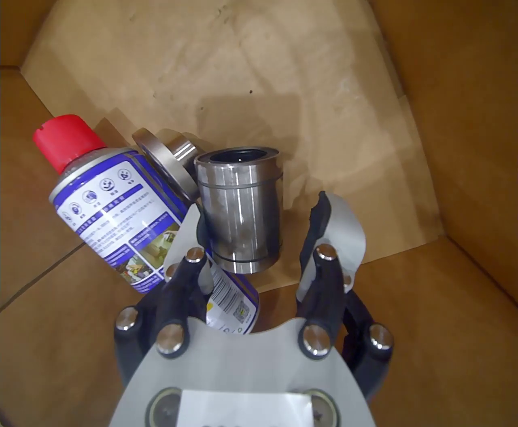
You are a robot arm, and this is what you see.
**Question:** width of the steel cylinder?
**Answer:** The steel cylinder: about 4.1 cm.

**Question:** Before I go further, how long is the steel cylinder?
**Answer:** Maybe 7.2 cm.

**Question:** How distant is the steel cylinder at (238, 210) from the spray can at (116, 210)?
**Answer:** About 6.9 cm.

